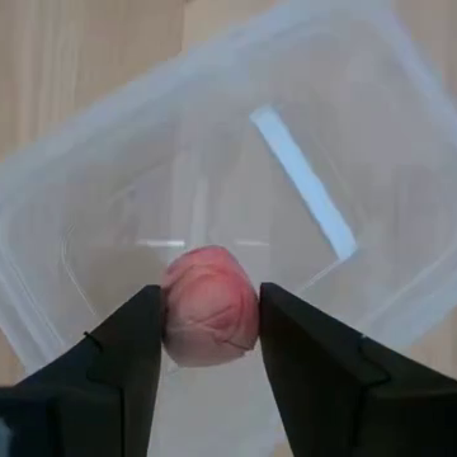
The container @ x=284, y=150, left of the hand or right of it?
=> My answer: right.
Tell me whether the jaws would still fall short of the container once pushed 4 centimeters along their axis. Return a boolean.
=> True
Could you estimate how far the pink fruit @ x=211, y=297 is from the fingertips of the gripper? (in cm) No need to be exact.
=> Close to 1 centimeter.
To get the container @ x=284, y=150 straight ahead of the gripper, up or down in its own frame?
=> It's up.
